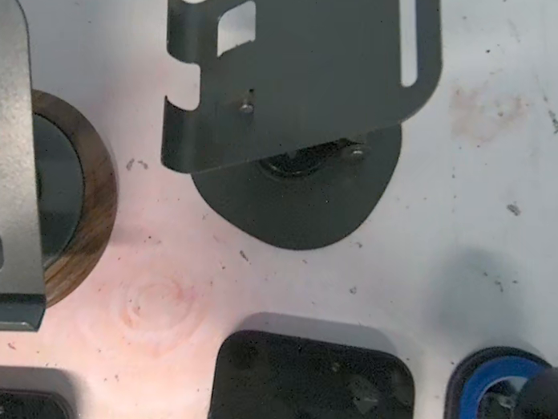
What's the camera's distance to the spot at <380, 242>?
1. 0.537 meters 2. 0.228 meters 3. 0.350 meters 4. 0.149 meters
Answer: 2
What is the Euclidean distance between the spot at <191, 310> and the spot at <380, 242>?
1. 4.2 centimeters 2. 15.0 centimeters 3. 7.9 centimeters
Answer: 3
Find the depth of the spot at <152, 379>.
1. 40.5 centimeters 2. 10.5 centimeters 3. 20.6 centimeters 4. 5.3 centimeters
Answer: 3
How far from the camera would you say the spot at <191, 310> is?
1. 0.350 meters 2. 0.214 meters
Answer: 2
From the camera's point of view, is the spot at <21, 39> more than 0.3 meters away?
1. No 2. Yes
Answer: 1
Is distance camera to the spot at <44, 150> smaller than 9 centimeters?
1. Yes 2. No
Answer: 2
